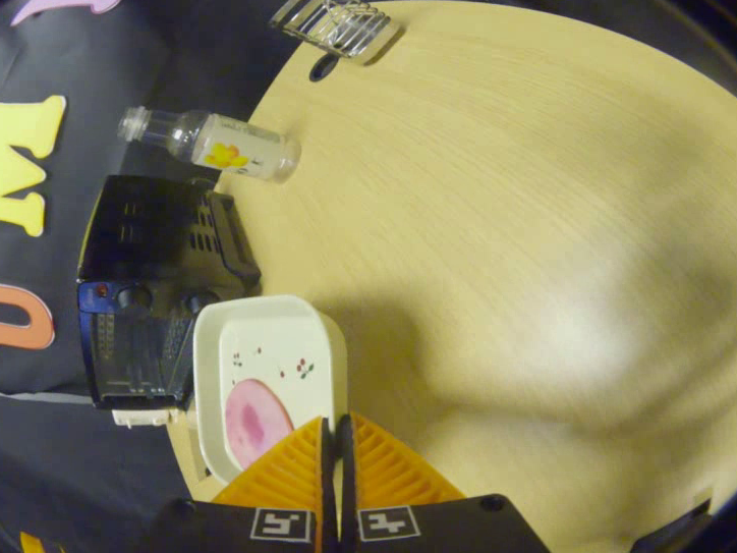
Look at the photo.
Need the farther of point (443, 308) and point (576, 219) from the camera. Point (443, 308) sits farther back.
I want to know how far point (504, 455) is from the camera. Give it in m. 0.144 metres or so.
Estimate depth: point (536, 314). Give it in m. I'd estimate 0.151 metres.
If I drew a straight line from point (576, 219) to point (237, 288), how long would it be, in m? It comes to 0.309 metres.
What's the z-distance of point (297, 202) from the camera, in m? Close to 0.322 metres.
How far is point (414, 297) from where the picture was taken, in m? 0.209 metres from the camera.
What distance separates point (237, 288) from the camera, in m? It's 0.323 metres away.
Next, the distance between point (504, 455) and point (297, 202). Give it in m. Best guess: 0.306 metres.
